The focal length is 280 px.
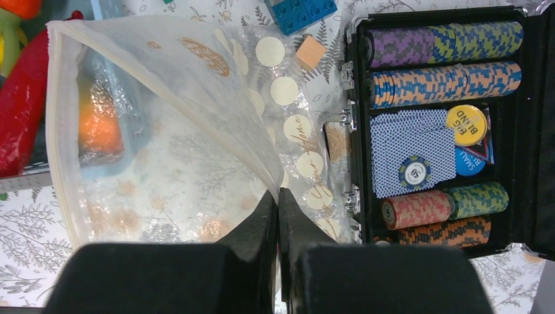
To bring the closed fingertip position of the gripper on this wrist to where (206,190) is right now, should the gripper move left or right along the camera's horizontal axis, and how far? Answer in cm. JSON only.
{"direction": "left", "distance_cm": 8.6}

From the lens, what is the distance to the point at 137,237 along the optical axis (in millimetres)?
331

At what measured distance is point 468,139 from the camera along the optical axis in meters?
0.34

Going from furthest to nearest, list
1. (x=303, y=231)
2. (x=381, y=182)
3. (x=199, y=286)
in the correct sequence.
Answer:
(x=381, y=182) → (x=303, y=231) → (x=199, y=286)

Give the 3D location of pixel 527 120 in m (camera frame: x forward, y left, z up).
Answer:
(0.332, -0.294, 0.047)

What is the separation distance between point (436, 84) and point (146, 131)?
1.045ft

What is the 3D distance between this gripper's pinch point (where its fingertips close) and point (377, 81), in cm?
20.2

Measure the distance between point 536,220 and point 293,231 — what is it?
41.6cm

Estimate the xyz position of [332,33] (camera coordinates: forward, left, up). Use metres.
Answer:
(0.322, -0.059, 0.144)

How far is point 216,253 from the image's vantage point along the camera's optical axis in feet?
0.11

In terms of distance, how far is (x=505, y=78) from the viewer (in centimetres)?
30.9

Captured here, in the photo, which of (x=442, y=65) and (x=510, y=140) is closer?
(x=442, y=65)

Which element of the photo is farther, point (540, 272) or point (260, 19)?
point (540, 272)

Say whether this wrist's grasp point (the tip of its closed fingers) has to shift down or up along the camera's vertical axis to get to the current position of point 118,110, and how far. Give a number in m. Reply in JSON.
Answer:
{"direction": "up", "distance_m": 0.051}

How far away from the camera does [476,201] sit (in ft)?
1.09

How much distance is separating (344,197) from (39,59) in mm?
325

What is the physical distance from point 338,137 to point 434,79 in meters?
0.12

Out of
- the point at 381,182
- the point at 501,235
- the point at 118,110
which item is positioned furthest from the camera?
the point at 501,235

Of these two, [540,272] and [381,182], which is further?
[540,272]

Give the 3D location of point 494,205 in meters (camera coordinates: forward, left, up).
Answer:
(0.336, -0.257, -0.055)

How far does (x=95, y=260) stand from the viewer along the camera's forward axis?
33 mm

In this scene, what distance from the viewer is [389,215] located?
33.6 cm

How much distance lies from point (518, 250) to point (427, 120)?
0.27m

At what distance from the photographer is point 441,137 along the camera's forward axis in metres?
0.33

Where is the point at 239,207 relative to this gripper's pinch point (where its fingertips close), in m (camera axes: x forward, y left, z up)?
(0.192, 0.048, -0.038)

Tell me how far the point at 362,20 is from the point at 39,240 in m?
0.43

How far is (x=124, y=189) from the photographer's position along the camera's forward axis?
1.046 feet
